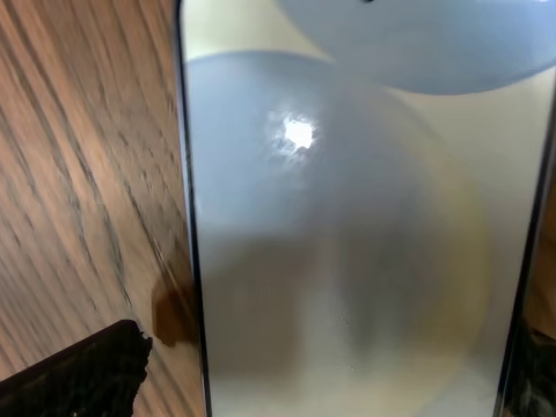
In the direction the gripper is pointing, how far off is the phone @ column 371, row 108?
0.5in.
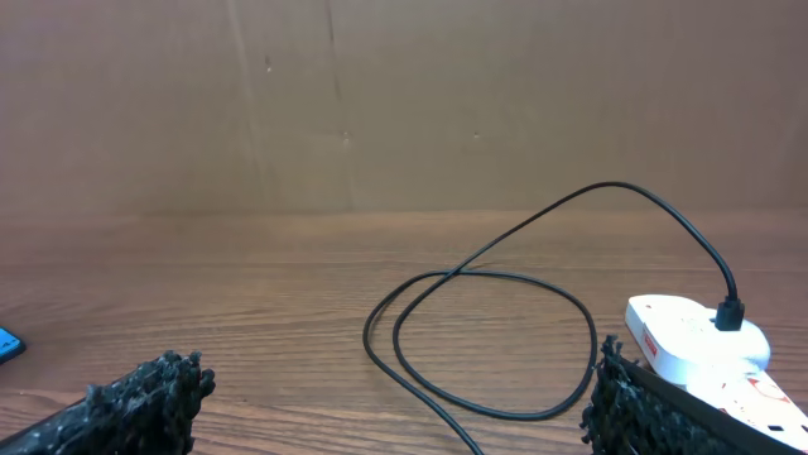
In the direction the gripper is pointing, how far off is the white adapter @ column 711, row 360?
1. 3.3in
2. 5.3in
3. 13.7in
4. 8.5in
2. 5.3in
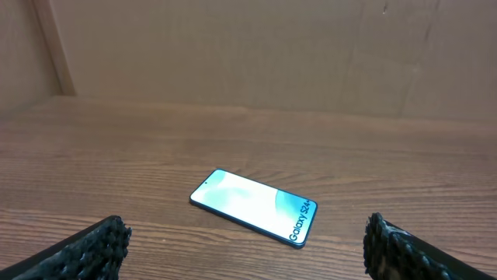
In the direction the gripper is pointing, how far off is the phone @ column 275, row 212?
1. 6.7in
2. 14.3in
1. 6.7in
